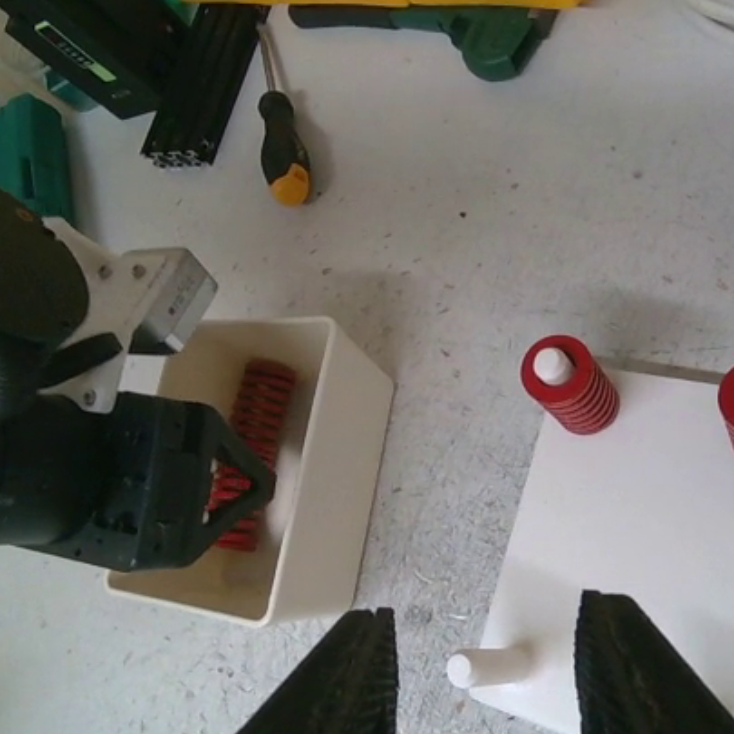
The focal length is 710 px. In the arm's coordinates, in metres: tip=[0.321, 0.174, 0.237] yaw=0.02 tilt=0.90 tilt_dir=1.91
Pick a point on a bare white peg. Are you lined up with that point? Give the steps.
Bare white peg: pixel (468, 669)
Going straight down, the gripper lands at: (683, 655)
Error right in the picture ≈ -0.063 m
Error up in the picture ≈ -0.005 m
Picture right, in the arm's axes = (cos(yaw), sin(yaw)) = (cos(0.02), sin(0.02)) = (1.000, 0.020)
Picture up, in the arm's axes = (-sin(yaw), cos(yaw)) = (-0.020, 1.000)
Move = error right · picture right + error up · picture up = -0.063 · (1.000, 0.020) + (-0.005) · (-0.020, 1.000) = (-0.063, -0.006) m
Target = tip + move = (0.321, 0.174) + (-0.063, -0.006) = (0.258, 0.168) m
Length of the move = √((-0.063)² + (-0.006)²) = 0.063 m
Lined up (within 0.02 m)? 0.063 ≥ 0.02, so no
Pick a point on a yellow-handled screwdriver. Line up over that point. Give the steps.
Yellow-handled screwdriver: pixel (276, 142)
Going straight down, the gripper lands at: (683, 655)
Error right in the picture ≈ -0.224 m
Error up in the picture ≈ 0.320 m
Picture right, in the arm's axes = (cos(yaw), sin(yaw)) = (cos(0.02), sin(0.02)) = (1.000, 0.020)
Picture up, in the arm's axes = (-sin(yaw), cos(yaw)) = (-0.020, 1.000)
Move = error right · picture right + error up · picture up = -0.224 · (1.000, 0.020) + 0.320 · (-0.020, 1.000) = (-0.230, 0.316) m
Target = tip + move = (0.321, 0.174) + (-0.230, 0.316) = (0.091, 0.490) m
Length of the move = √((-0.230)² + 0.316²) = 0.391 m
Lined up before the move (within 0.02 m)? 0.391 ≥ 0.02, so no
